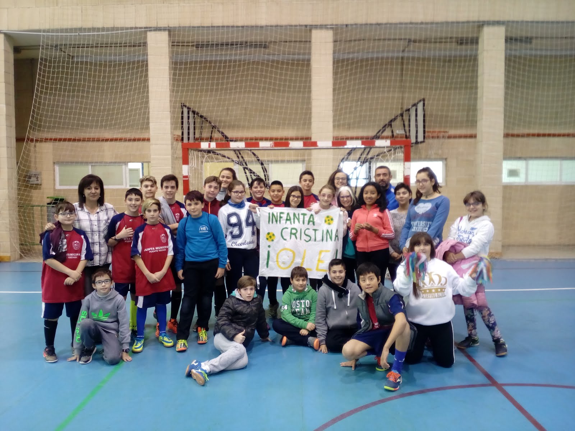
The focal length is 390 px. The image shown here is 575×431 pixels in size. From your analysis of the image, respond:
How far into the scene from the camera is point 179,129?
9.59m

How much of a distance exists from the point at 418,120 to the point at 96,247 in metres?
7.67

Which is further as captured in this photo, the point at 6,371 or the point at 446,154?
the point at 446,154

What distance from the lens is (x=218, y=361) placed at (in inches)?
121

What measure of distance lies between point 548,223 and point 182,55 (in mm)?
9732

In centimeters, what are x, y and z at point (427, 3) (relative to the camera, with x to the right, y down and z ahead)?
(280, -425, 791)

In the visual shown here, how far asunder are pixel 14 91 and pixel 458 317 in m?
10.3

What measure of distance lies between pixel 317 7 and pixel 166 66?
3.29 meters

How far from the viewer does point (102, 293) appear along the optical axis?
3.33 meters

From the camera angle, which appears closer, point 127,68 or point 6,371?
point 6,371

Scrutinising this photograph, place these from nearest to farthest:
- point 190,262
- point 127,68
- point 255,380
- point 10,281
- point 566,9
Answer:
1. point 255,380
2. point 190,262
3. point 10,281
4. point 566,9
5. point 127,68

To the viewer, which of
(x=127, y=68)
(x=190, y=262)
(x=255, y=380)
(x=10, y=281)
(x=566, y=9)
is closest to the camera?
(x=255, y=380)

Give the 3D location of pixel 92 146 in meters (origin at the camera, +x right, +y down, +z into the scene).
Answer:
(-4.88, -1.73, 9.84)

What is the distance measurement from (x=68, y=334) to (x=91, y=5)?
7.00 m

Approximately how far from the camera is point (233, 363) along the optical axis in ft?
10.4

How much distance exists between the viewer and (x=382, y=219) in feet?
12.7

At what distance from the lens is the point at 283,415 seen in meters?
2.51

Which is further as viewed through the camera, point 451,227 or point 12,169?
point 12,169

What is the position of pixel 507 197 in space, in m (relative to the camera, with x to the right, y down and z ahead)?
(5.51, -0.44, 9.85)

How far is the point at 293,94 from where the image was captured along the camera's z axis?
968 centimetres

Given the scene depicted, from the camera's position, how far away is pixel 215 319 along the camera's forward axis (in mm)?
4504

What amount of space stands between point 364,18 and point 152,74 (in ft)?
14.6

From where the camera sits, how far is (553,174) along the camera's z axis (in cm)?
981
